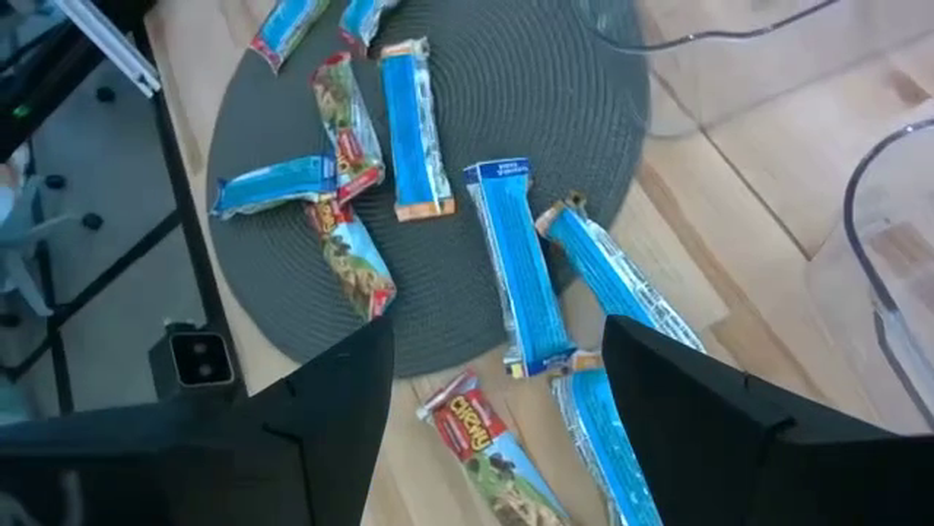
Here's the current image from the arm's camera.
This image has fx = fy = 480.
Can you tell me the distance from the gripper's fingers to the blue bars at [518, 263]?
roughly 6.7in
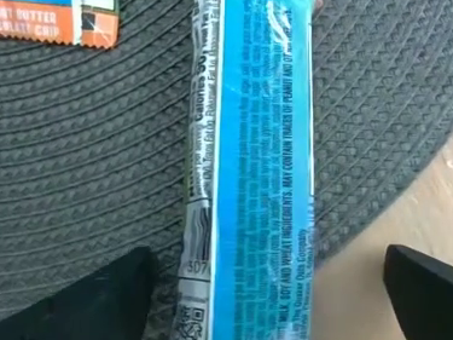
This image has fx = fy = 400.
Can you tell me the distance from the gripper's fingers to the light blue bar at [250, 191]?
roughly 1.1in
